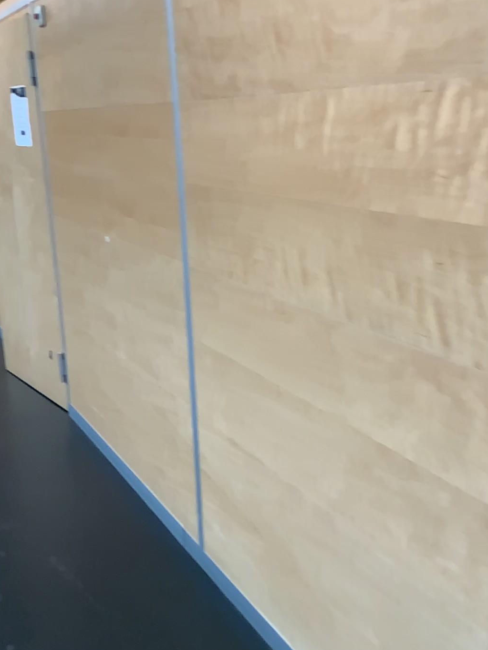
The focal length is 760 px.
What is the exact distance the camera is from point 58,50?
3265mm

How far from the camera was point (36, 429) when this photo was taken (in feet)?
12.7

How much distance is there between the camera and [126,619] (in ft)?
7.87

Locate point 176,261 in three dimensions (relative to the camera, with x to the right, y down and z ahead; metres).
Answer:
(-0.22, -0.21, 2.44)

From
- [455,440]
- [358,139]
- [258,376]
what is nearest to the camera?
[455,440]

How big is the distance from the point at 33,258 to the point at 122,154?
154cm

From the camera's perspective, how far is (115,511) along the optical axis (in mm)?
3045

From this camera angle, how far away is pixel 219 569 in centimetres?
254

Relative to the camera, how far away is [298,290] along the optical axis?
1804 millimetres

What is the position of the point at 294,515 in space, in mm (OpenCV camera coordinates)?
(133, 498, 2015)

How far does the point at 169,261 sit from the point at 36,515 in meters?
1.21

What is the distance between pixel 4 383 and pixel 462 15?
3882mm

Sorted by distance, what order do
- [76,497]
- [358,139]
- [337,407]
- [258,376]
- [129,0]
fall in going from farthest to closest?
1. [76,497]
2. [129,0]
3. [258,376]
4. [337,407]
5. [358,139]

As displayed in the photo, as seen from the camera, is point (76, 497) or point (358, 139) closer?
point (358, 139)

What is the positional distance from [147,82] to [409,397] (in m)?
1.49

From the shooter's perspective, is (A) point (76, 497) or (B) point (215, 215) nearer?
(B) point (215, 215)

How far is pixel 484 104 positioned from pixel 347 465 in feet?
2.92

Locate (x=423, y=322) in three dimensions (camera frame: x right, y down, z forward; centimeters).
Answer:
(34, 0, 141)

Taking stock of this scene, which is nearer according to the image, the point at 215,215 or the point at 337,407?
the point at 337,407

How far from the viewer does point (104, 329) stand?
10.8 ft

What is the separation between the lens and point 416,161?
135 cm

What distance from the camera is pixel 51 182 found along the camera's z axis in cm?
363

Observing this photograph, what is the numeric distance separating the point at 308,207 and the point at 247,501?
976mm
